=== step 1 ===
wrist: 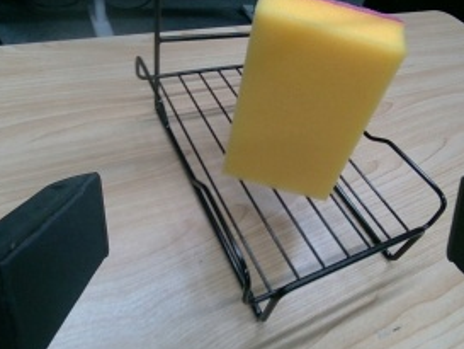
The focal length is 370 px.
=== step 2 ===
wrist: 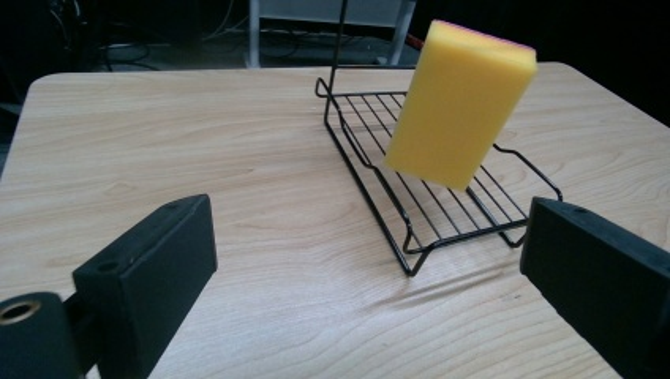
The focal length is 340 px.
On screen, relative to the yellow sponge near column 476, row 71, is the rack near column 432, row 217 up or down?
down
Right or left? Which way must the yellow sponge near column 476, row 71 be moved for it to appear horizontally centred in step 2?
left
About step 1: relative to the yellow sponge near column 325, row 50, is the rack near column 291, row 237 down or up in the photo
down
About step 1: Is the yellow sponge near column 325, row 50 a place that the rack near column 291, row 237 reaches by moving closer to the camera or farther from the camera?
closer
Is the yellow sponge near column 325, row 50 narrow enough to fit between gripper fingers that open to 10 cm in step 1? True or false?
true
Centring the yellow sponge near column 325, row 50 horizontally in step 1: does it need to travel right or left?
left
